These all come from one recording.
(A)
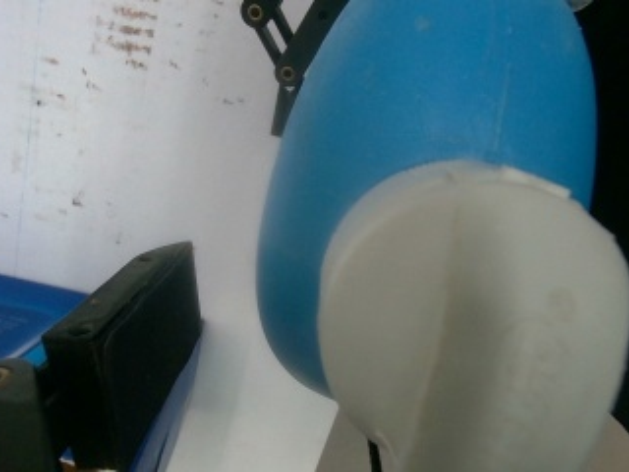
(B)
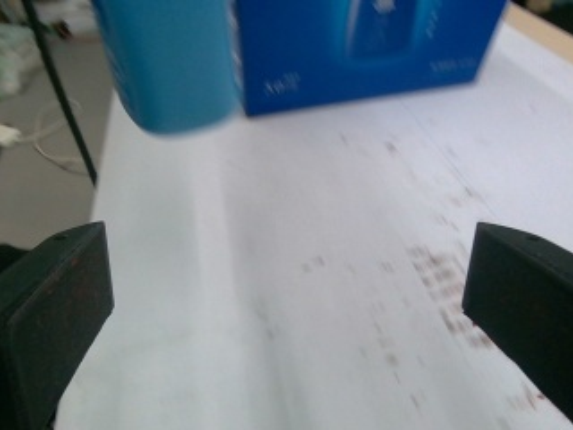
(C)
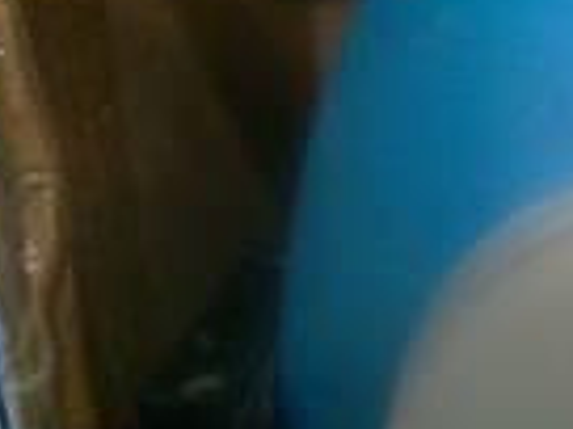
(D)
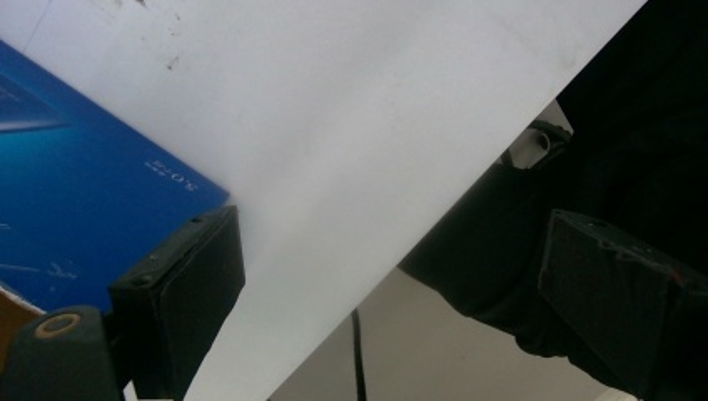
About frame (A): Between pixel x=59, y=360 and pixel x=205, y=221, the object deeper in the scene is pixel x=205, y=221.
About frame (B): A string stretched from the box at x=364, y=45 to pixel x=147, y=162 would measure 223 mm.
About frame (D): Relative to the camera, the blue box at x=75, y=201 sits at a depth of 164 mm.
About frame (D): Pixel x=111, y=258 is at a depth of 152 mm.
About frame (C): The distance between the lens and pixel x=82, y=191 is 86 mm.
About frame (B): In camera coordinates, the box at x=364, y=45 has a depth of 361 mm.
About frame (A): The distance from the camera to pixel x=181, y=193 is 341 mm.
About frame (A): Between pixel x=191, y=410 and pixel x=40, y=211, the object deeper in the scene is pixel x=191, y=410.
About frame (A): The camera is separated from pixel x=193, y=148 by 331 mm.
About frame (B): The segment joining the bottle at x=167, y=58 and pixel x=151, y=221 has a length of 187 mm.
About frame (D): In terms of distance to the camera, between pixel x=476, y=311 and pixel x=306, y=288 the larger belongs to pixel x=476, y=311.
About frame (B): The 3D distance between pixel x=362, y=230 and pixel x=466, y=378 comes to 112 mm.
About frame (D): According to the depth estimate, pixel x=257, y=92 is 253 mm from the camera.
